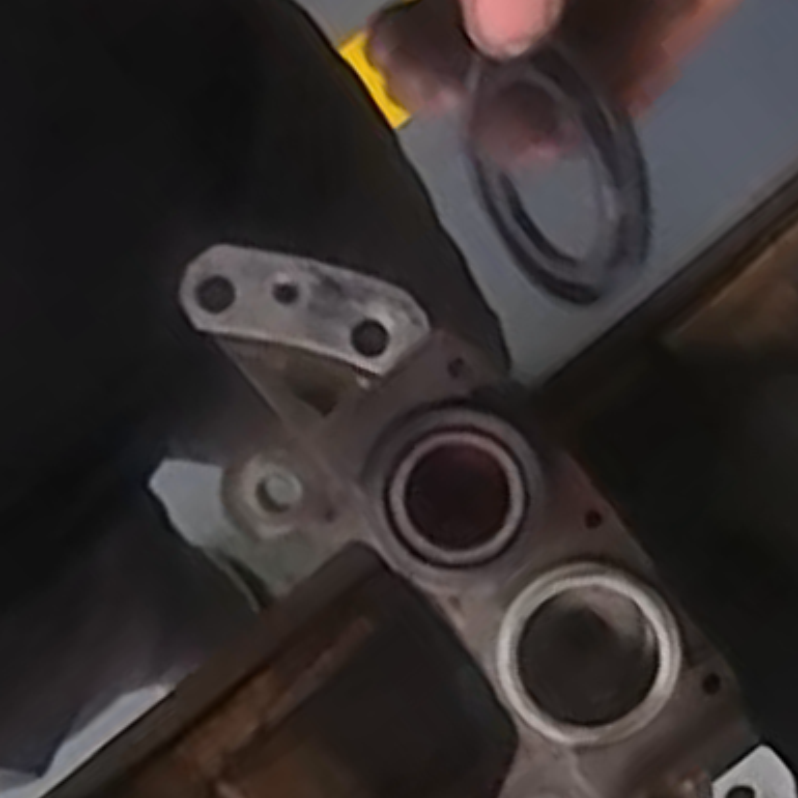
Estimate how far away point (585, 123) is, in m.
0.27
